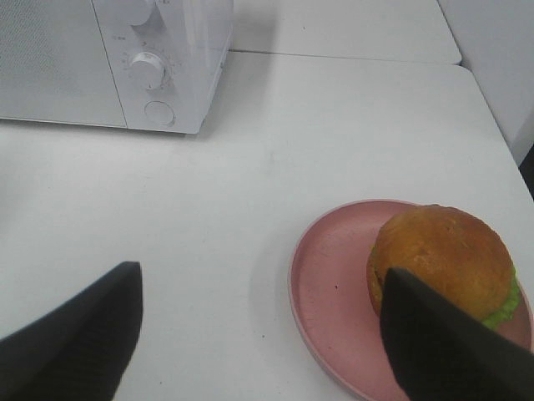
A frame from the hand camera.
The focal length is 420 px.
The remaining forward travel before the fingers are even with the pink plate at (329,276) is 9 inches.
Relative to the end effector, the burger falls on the right.
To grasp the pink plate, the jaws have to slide right.
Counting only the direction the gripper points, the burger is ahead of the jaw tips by 6 inches.
